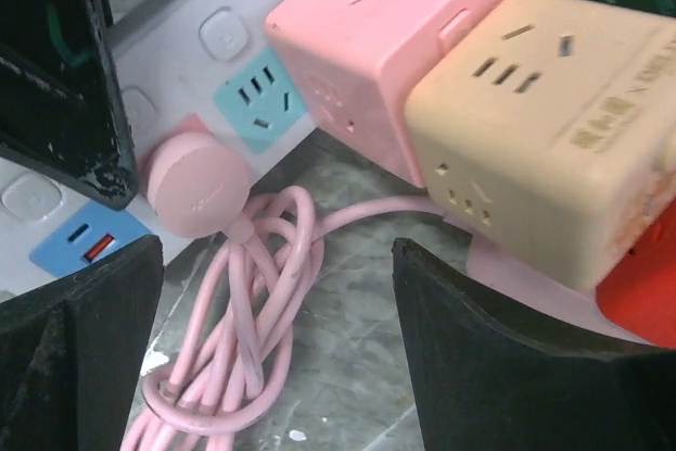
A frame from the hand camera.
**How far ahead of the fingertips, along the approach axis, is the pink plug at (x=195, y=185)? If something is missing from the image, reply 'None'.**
2.3 centimeters

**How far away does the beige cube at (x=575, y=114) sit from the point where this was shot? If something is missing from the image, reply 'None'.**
10.6 centimeters

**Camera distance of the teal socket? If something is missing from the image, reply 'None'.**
17.5 centimeters

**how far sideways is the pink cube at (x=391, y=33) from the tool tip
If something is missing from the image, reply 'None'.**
3.3 centimeters to the right

